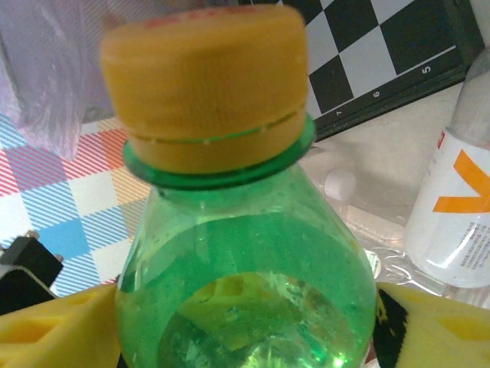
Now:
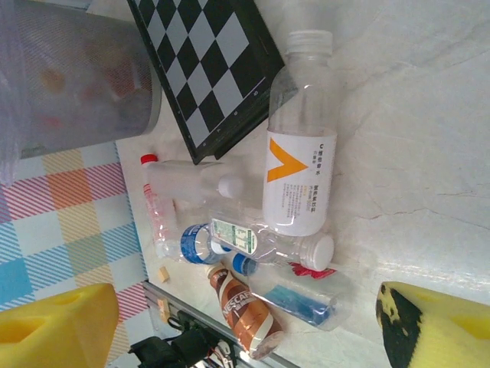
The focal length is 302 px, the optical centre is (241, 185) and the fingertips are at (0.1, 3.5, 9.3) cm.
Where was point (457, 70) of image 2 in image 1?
out of view
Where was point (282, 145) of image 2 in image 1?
[484, 167]
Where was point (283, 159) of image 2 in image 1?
[481, 187]
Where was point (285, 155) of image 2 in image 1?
[486, 183]
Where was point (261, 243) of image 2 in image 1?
[386, 270]
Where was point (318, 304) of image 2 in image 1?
out of view
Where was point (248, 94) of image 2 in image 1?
[409, 70]
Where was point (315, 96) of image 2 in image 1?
out of view
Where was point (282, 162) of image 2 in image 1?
[478, 191]
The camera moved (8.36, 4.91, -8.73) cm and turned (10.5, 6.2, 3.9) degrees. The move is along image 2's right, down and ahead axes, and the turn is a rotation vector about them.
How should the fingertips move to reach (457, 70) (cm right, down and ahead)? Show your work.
In image 1: out of view, so can't triangulate
Estimated depth ≈ 21.7 cm
Right of the camera ≈ 15.7 cm
Down from the camera ≈ -8.3 cm
From the fingertips = (right, down, depth) − fingertips = (15.7, -8.3, 21.7) − (0.1, 3.5, 9.3) = (15.6, -11.8, 12.4) cm
Between the fingers? no
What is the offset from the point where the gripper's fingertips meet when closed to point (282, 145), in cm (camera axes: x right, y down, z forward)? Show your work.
In image 1: (484, 167)
Lens distortion: small
Corrected for the turn = (484, 167) rotated by (-10.5, -6.2, -3.9) degrees = (435, 208)
Parallax in x = 435 − 282 = 153 px
Pixels from centre = 435 − 241 = 194 px
Depth = (focal length × move right − pixels from centre × move ahead) ÷ parallax = (302 × 8.36 − 194 × (-8.73)) ÷ 153 = (2524.72 − (-1693.62)) ÷ 153 = 4218.34 ÷ 153 = 27.6 cm
Right of the camera = (x − centre x) × depth ÷ focal length = (282 − 241) × 27.6 ÷ 302 = 3.7 cm
Down from the camera = (y − centre y) × depth ÷ focal length = (145 − 185) × 27.6 ÷ 302 = -3.7 cm
From the fingertips = (right, down, depth) − fingertips = (3.7, -3.7, 27.6) − (0.1, 3.5, 9.3) = (3.6, -7.2, 18.3) cm
Between the fingers? no
